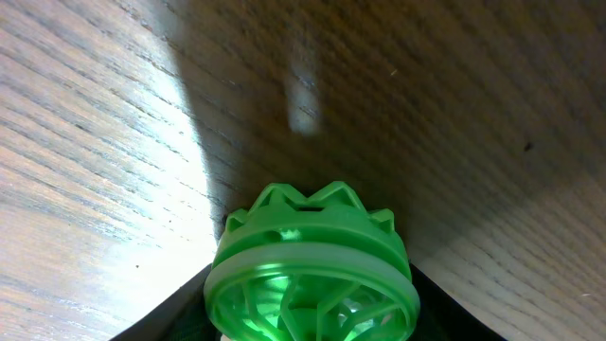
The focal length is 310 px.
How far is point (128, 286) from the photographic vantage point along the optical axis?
0.114 m

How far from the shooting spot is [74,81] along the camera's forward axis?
0.202 ft

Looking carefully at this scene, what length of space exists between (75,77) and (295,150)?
0.047 m

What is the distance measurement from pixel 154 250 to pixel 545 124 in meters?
0.110

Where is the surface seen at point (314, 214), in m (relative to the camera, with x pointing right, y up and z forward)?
(0.002, -0.009, 0.063)

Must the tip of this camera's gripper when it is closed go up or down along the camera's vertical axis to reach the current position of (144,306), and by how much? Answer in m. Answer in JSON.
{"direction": "down", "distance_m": 0.021}

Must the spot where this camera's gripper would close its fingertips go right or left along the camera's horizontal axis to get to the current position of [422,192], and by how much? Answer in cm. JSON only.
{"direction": "right", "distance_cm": 3.0}

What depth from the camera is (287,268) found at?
59 mm

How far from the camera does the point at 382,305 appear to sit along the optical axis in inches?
2.65

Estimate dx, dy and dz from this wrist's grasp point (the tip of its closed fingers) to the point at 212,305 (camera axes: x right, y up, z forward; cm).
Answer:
(-2.1, 0.3, -2.4)

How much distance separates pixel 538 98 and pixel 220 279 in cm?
7.5

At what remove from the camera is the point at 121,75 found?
60 millimetres

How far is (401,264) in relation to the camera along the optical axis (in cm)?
6.8

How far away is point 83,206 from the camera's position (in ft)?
0.281

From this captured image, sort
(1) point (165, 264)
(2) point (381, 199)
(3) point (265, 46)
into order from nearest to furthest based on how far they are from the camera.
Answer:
(3) point (265, 46) → (2) point (381, 199) → (1) point (165, 264)

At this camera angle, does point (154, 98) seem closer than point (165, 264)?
Yes

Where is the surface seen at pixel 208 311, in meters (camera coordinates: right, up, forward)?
(-0.023, -0.033, 0.073)

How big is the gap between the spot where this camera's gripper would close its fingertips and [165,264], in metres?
0.047

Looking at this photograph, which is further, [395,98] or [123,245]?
[123,245]

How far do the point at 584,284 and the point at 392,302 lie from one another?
83mm

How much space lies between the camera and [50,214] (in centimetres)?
8.9

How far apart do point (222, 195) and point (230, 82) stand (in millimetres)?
32

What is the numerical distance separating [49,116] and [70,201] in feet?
0.093

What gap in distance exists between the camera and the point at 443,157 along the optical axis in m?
0.070

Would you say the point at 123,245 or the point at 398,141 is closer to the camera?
the point at 398,141

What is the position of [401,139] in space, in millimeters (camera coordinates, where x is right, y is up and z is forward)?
(21, 7, 67)

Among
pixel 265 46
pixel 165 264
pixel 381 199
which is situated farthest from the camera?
pixel 165 264
